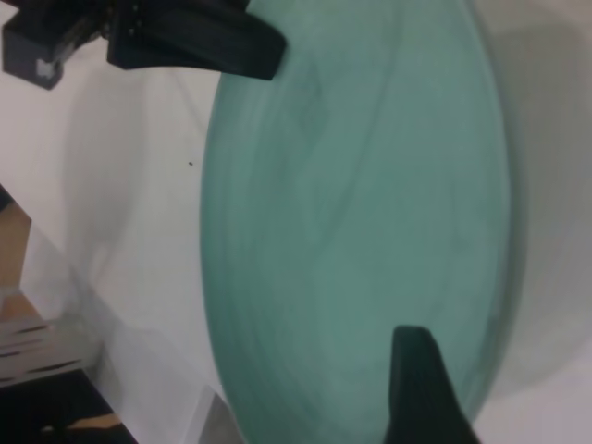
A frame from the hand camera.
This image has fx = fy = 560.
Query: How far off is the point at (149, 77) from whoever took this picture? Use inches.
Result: Approximately 17.0 in.
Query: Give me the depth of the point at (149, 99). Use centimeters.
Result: 43.3 cm.
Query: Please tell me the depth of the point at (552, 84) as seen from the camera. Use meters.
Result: Estimated at 0.239 m.
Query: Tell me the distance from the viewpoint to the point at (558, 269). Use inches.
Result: I'd estimate 9.4 in.
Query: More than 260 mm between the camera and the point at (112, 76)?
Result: Yes.
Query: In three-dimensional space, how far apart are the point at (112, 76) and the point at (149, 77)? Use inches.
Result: Around 2.0 in, point to point.
